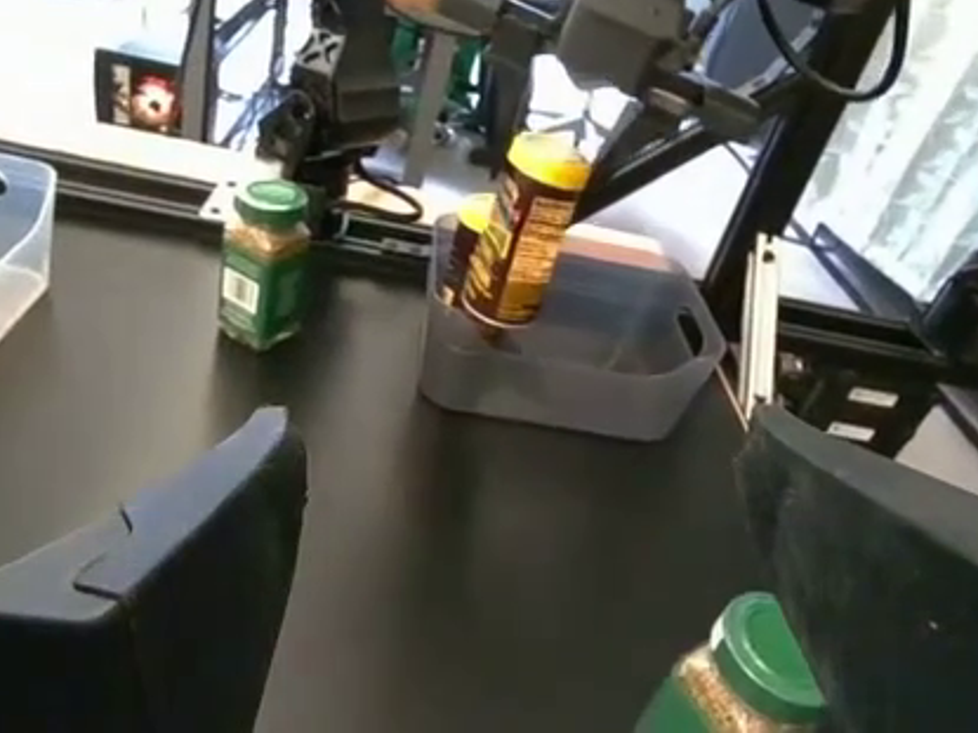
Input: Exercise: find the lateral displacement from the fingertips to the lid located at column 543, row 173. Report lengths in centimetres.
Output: 4.0 centimetres right
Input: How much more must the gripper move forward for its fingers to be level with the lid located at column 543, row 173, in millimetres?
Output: about 330 millimetres
